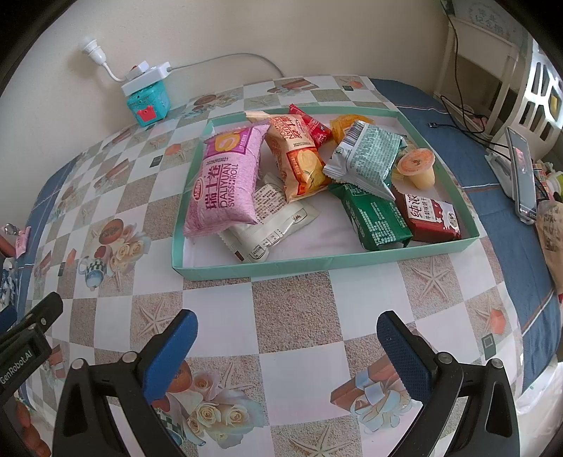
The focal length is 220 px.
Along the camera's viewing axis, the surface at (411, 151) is 204 millimeters out.
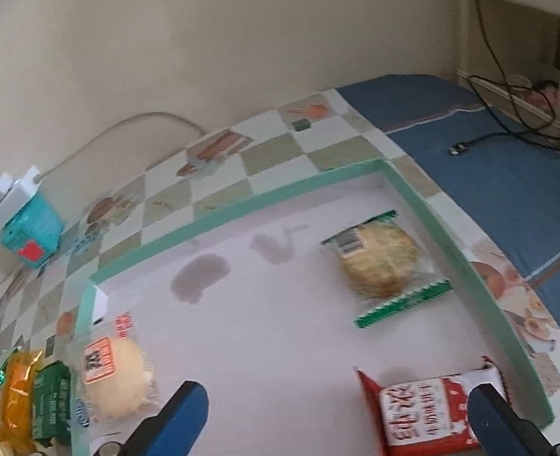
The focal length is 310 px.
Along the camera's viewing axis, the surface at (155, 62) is 363 millimeters out.
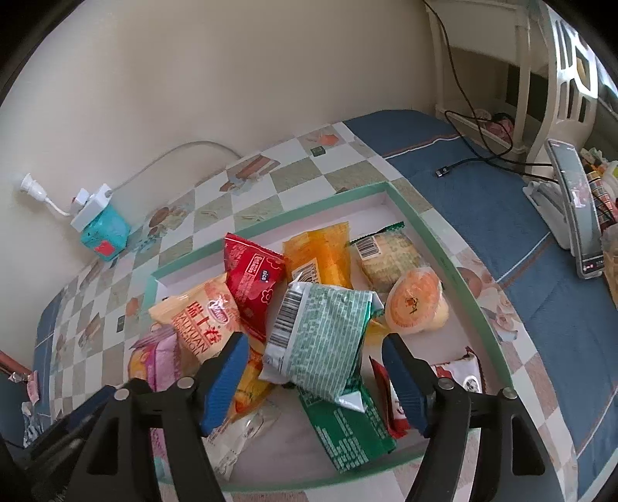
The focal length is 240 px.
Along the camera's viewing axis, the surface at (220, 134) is 346 millimeters out.
